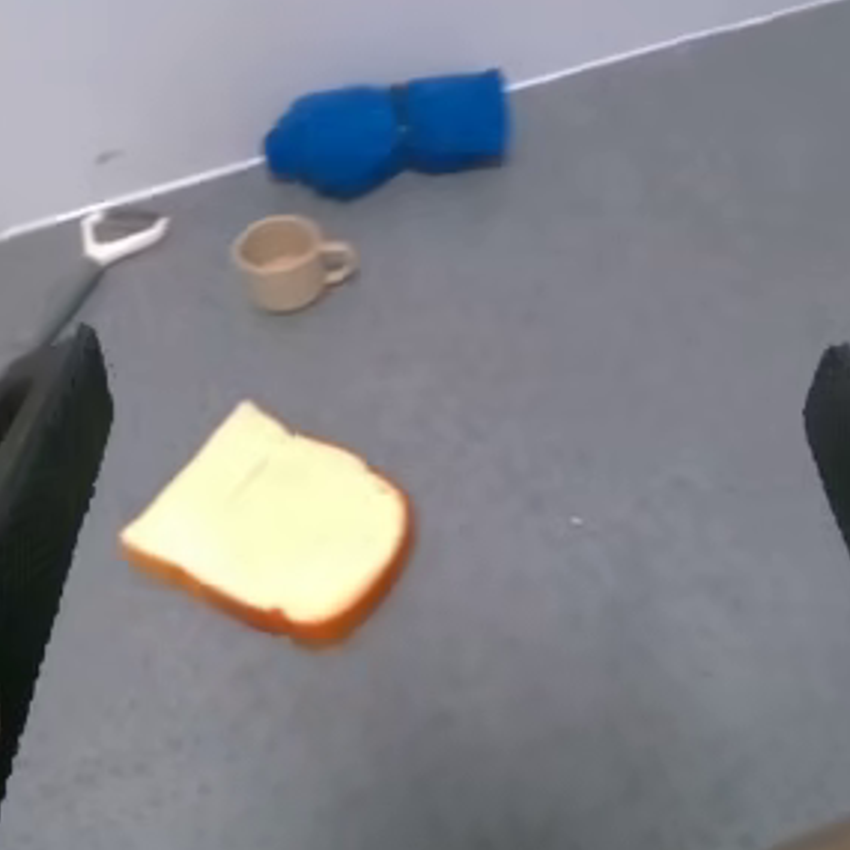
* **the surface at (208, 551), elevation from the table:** 0.02 meters
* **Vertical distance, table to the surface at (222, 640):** 0.00 meters
